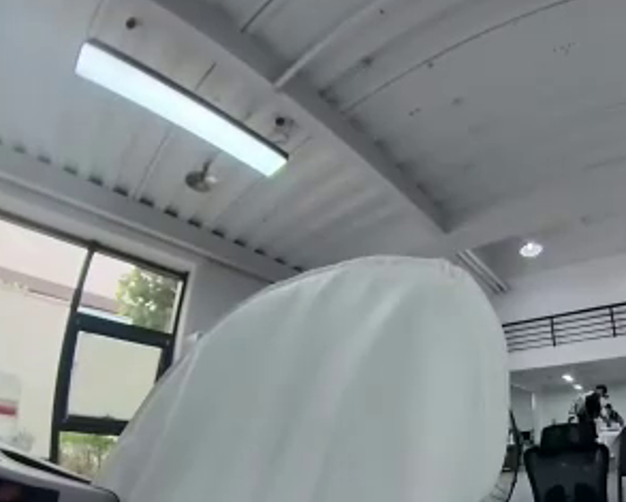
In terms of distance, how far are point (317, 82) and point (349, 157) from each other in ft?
1.659

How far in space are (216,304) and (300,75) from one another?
2.343 metres

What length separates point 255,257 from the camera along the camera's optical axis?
383.7cm

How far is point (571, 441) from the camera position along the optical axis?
127.7 centimetres

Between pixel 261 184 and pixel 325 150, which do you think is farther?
pixel 261 184

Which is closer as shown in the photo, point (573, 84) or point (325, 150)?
point (573, 84)

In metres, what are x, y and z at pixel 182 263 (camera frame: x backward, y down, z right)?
(-3.596, 0.092, -1.364)

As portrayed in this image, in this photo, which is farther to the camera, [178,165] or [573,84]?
[178,165]

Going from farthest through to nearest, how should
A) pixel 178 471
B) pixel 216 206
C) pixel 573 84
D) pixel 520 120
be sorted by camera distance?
pixel 216 206 > pixel 520 120 > pixel 573 84 > pixel 178 471

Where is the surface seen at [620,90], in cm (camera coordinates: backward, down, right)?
(-138.6, -115.4, 168.5)

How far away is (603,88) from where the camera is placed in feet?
4.707

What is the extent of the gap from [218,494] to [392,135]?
2365mm

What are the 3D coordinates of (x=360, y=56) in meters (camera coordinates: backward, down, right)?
(-1.813, -1.098, 0.190)

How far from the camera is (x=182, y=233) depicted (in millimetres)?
3412

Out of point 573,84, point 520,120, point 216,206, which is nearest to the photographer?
point 573,84

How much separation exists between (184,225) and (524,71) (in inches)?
123.14

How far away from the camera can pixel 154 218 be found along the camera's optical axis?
3.292m

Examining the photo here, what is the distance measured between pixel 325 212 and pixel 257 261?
1.131 meters

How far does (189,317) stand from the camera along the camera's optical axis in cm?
330.0

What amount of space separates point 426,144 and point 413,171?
0.292m

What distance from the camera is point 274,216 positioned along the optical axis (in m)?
3.265

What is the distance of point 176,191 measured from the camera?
10.206 ft

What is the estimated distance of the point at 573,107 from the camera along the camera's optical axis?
64.02 inches
